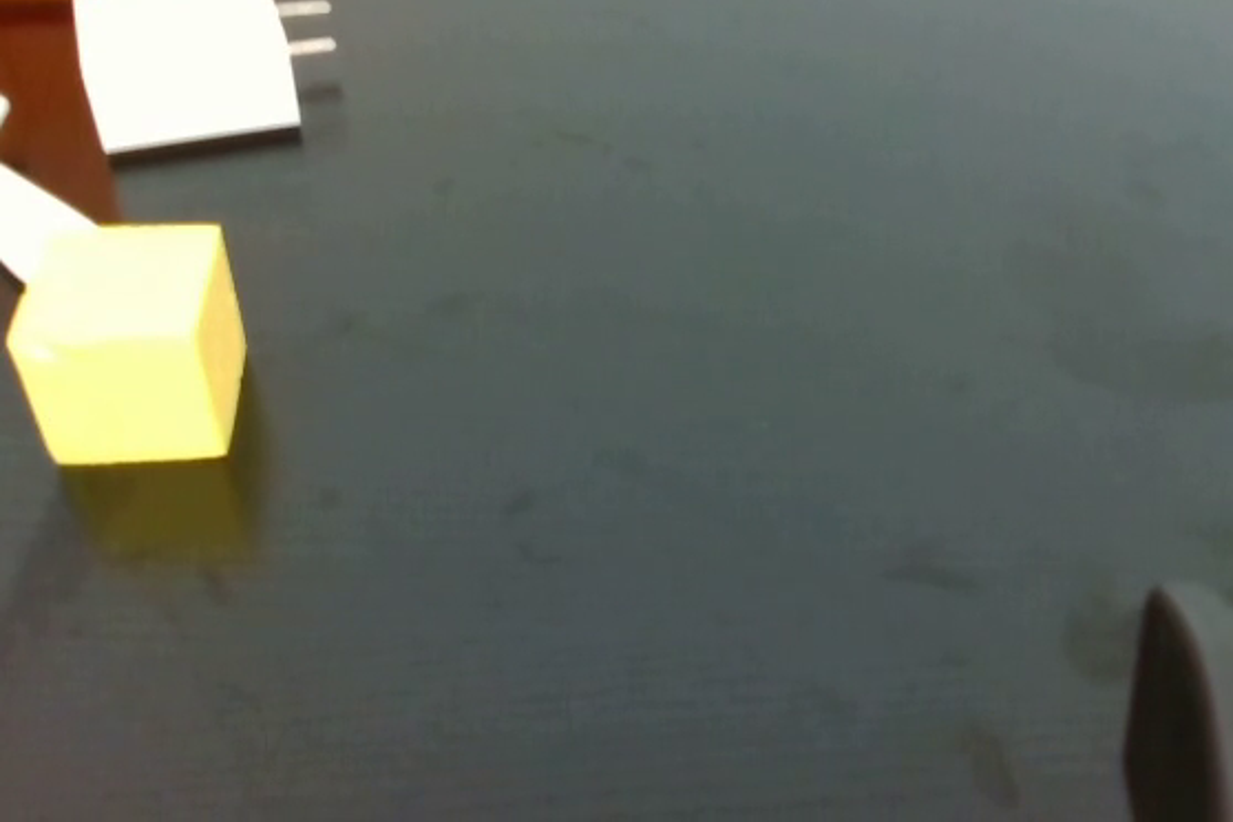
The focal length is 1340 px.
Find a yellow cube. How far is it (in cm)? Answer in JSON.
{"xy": [124, 345], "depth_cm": 26.3}
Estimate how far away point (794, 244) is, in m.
0.355
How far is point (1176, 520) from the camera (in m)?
0.292
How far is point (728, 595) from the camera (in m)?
0.268
